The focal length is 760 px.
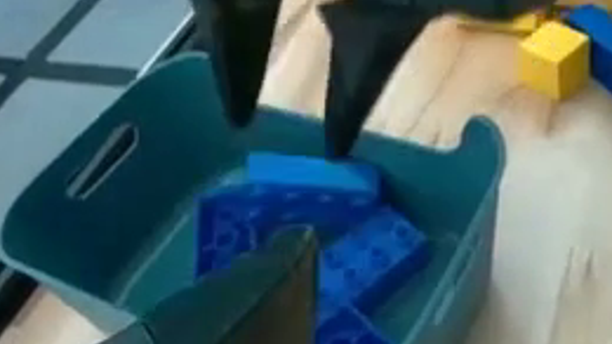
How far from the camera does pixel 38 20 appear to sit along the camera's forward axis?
7.870 feet

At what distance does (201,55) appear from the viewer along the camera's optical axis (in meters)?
0.408

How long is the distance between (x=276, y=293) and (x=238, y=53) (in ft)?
0.738

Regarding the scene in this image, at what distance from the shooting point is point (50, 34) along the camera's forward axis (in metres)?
2.329

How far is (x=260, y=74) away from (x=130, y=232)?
14.0 cm

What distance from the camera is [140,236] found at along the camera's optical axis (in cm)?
42.3

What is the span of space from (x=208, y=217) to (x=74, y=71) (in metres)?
1.862

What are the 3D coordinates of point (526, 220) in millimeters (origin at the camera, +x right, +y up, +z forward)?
(113, -25, 381)

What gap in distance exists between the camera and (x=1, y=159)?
1.964 m

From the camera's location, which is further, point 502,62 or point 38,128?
point 38,128

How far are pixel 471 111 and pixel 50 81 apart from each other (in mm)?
1889

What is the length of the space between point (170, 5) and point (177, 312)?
2.277 meters

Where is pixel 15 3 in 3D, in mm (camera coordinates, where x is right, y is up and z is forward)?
(-894, 529, 2516)

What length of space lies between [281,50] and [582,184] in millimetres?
237

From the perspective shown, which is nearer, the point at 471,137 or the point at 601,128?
the point at 471,137

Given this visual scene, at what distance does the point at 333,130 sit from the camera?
0.953 feet

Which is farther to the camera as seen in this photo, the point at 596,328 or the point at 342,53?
the point at 596,328

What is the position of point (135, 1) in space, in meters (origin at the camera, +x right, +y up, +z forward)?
(-0.498, 0.510, 2.350)

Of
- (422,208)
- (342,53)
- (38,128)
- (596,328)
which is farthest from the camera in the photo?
(38,128)

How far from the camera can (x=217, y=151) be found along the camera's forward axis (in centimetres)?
43.8

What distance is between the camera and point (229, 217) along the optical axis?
0.399 metres

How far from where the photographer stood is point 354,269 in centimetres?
35.7

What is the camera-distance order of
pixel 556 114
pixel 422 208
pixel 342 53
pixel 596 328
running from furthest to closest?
pixel 556 114, pixel 422 208, pixel 596 328, pixel 342 53
